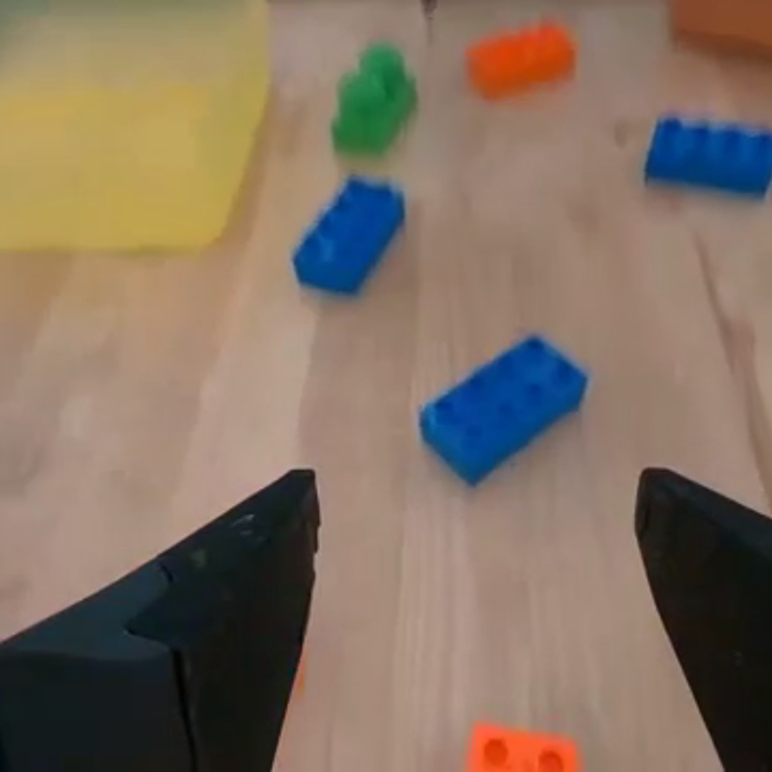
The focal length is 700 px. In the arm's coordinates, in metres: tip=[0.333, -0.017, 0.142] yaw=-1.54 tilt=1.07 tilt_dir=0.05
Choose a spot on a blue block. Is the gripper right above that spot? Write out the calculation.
Blue block: at (481, 421)
Spot straight below the gripper: (466, 739)
Error right in the picture ≈ 0.012 m
Error up in the picture ≈ 0.114 m
Picture right, in the arm's axes = (cos(yaw), sin(yaw)) = (cos(-1.54), sin(-1.54)) = (0.031, -1.000)
Picture up, in the arm's axes = (-sin(yaw), cos(yaw)) = (1.000, 0.031)
Move = error right × picture right + error up × picture up = 0.012 × (0.031, -1.000) + 0.114 × (1.000, 0.031) = (0.114, -0.008) m
Target = tip + move = (0.333, -0.017) + (0.114, -0.008) = (0.447, -0.025) m
Length of the move = √(0.114² + (-0.008)²) = 0.114 m
Lined up (within 0.02 m)? 0.114 ≥ 0.02, so no
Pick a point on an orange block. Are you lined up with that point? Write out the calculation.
Orange block: at (524, 56)
Spot straight below the gripper: (466, 739)
Error right in the picture ≈ 0.055 m
Error up in the picture ≈ 0.386 m
Picture right, in the arm's axes = (cos(yaw), sin(yaw)) = (cos(-1.54), sin(-1.54)) = (0.031, -1.000)
Picture up, in the arm's axes = (-sin(yaw), cos(yaw)) = (1.000, 0.031)
Move = error right × picture right + error up × picture up = 0.055 × (0.031, -1.000) + 0.386 × (1.000, 0.031) = (0.388, -0.043) m
Target = tip + move = (0.333, -0.017) + (0.388, -0.043) = (0.721, -0.060) m
Length of the move = √(0.388² + (-0.043)²) = 0.390 m
Lined up (within 0.02 m)? 0.390 ≥ 0.02, so no
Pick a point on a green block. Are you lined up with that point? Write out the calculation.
Green block: at (376, 108)
Spot straight below the gripper: (466, 739)
Error right in the picture ≈ -0.036 m
Error up in the picture ≈ 0.335 m
Picture right, in the arm's axes = (cos(yaw), sin(yaw)) = (cos(-1.54), sin(-1.54)) = (0.031, -1.000)
Picture up, in the arm's axes = (-sin(yaw), cos(yaw)) = (1.000, 0.031)
Move = error right × picture right + error up × picture up = -0.036 × (0.031, -1.000) + 0.335 × (1.000, 0.031) = (0.334, 0.046) m
Target = tip + move = (0.333, -0.017) + (0.334, 0.046) = (0.667, 0.029) m
Length of the move = √(0.334² + 0.046²) = 0.337 m
Lined up (within 0.02 m)? 0.337 ≥ 0.02, so no
